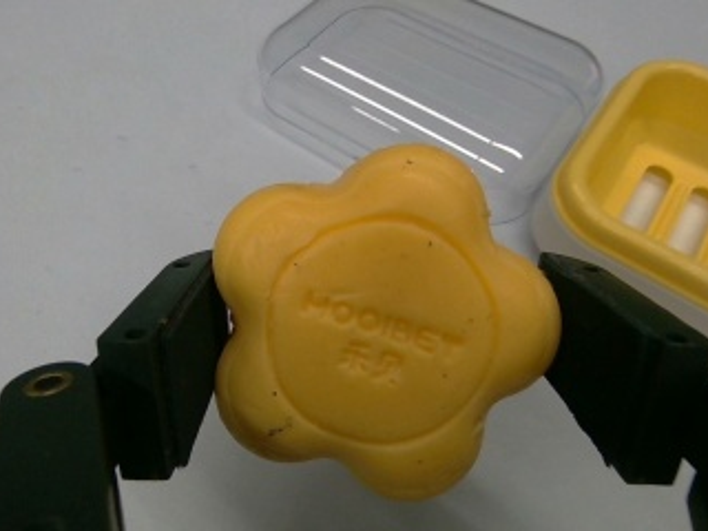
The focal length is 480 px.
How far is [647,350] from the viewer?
2.73 inches

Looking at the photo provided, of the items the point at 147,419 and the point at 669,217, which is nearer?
the point at 147,419

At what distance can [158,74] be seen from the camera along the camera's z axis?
22.0 centimetres

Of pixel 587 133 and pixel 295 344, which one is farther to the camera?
pixel 587 133

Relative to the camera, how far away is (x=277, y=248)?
0.240 ft

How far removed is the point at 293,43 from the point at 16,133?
0.130 meters

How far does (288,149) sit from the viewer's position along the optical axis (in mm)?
199

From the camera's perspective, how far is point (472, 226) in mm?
73

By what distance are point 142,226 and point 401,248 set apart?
138 mm

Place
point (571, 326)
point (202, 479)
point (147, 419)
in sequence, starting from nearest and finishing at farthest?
point (147, 419) → point (571, 326) → point (202, 479)

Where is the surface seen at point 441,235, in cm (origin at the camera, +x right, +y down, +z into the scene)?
(1.3, -0.4, 7.1)

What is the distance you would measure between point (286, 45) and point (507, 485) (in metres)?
0.209

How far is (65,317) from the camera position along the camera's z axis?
15.9 centimetres

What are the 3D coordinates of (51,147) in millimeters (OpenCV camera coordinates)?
(-127, -50, 196)

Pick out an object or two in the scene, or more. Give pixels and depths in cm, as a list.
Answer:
- dish (695, 200): 18.4 cm
- flower-shaped orange soap bar (383, 321): 7.3 cm
- lid (434, 82): 22.2 cm

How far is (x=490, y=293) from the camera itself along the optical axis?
2.89 inches

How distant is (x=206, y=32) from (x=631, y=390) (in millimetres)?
241

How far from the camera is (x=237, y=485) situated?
13.7 cm
